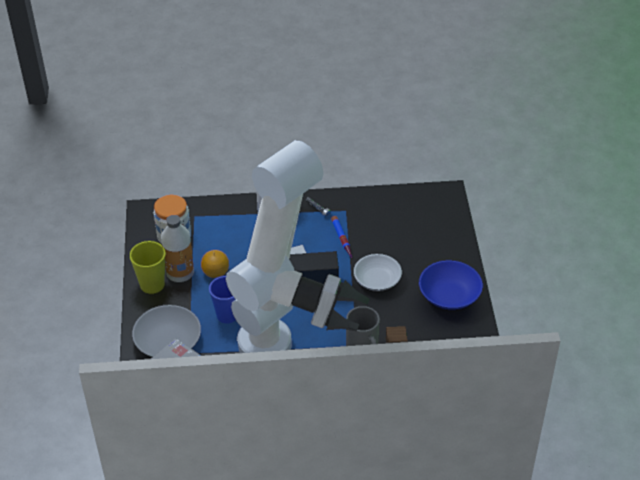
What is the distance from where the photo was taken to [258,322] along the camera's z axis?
252.7 centimetres

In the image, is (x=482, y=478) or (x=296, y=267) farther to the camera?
(x=296, y=267)

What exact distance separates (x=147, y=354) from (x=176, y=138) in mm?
1573

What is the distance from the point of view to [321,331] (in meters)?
2.71

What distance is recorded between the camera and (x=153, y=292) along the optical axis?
9.152 feet

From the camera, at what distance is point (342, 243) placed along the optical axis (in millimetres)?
2879

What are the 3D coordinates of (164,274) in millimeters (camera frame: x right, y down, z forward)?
(-352, 78, 2781)

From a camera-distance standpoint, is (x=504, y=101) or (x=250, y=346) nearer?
(x=250, y=346)

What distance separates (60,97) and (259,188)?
2197 mm

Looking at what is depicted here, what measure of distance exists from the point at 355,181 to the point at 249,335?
4.540 ft

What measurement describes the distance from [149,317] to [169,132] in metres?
1.50

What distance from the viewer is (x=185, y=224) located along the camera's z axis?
2.85 meters

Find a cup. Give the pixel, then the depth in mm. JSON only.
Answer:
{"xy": [222, 300], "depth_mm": 2655}

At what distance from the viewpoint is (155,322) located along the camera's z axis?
8.914 feet

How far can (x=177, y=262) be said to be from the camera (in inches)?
108.91

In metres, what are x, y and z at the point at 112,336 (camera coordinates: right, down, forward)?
(-0.591, 0.275, 3.497)

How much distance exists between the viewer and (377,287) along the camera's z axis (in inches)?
109.99

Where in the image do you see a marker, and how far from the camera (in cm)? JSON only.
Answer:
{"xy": [341, 234], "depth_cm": 289.3}

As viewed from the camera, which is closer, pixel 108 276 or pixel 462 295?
pixel 462 295
